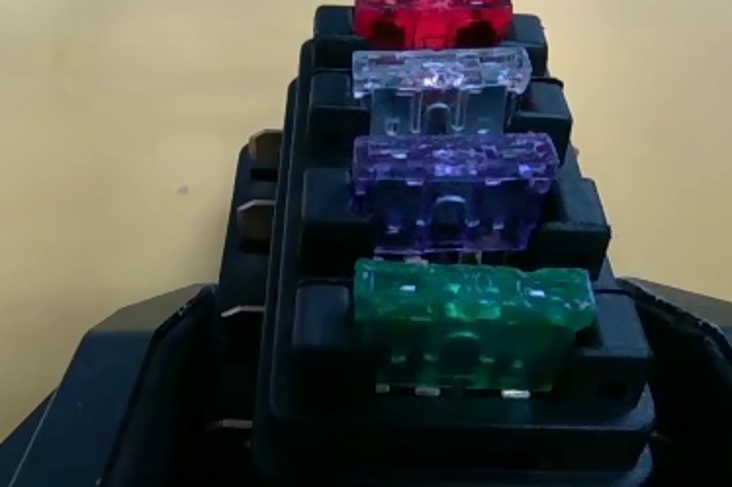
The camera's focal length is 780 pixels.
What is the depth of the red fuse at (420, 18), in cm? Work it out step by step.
Real size ≈ 2.1 cm
Edge pixels: (355, 18), (511, 18)
Apparent size = 511 - 355 = 156 px
Depth = focal length × real size / apparent size = 780 × 2.1 / 156 = 10.5 cm
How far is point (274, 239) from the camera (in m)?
0.088
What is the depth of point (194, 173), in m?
0.127
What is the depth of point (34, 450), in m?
0.061
